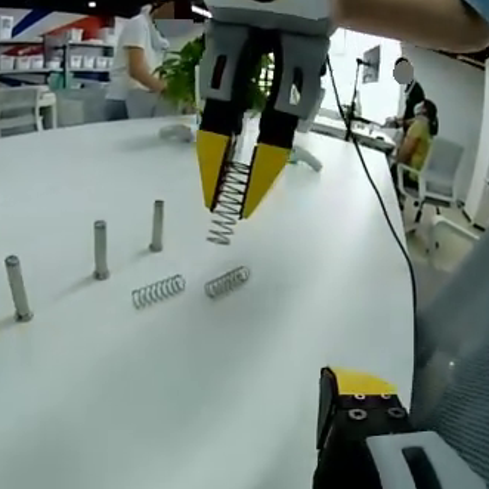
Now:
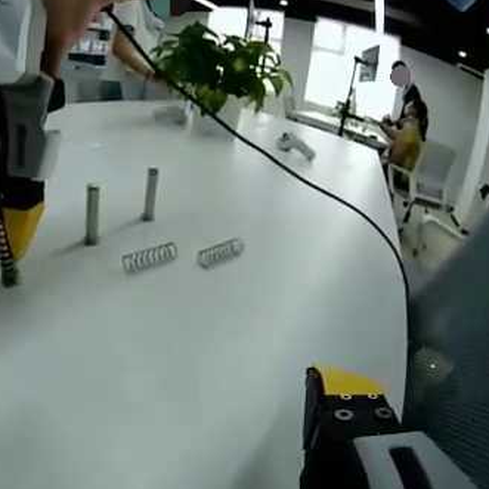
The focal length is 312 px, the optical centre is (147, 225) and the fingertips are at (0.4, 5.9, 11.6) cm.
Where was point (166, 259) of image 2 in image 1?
[174, 291]
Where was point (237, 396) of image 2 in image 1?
[245, 421]
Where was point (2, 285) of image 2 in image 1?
[15, 320]
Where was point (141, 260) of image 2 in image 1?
[149, 294]
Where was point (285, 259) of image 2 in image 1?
[292, 283]
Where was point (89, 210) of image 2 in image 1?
[97, 245]
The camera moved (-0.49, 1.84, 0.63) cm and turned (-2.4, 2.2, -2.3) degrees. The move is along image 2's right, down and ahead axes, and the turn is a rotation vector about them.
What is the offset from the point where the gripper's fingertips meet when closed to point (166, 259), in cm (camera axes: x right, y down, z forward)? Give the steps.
In image 1: (174, 291)
Lens distortion: small
With the camera's turn undone = (174, 291) rotated by (2.4, -2.2, 2.3) degrees = (159, 278)
Parallax in y = 278 - 259 = 19 px
Pixels from centre = 278 - 225 = 53 px
Depth = (focal length * move down - pixels from centre * move ahead) / parallax = (312 * 1.84 - 53 * 0.63) / 19 = (574.08 - 33.39) / 19 = 540.69 / 19 = 28.5 cm
Right of the camera = (x - centre x) * depth / focal length = (166 - 147) * 28.5 / 312 = 1.7 cm
Down from the camera = (y - centre y) * depth / focal length = (259 - 225) * 28.5 / 312 = 3.1 cm
From the fingertips = (right, down, depth) - fingertips = (1.7, 3.1, 28.5) - (0.4, 5.9, 11.6) = (1.3, -2.8, 16.9) cm
Between the fingers? no
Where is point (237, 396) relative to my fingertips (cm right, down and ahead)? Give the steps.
In image 1: (245, 421)
Lens distortion: too large to triangulate
Depth ~ 16.1 cm
Right of the camera ~ 5.3 cm
Down from the camera ~ 10.3 cm
From the fingertips = (right, down, depth) - fingertips = (5.3, 10.3, 16.1) - (0.4, 5.9, 11.6) = (4.9, 4.4, 4.5) cm
Between the fingers? no
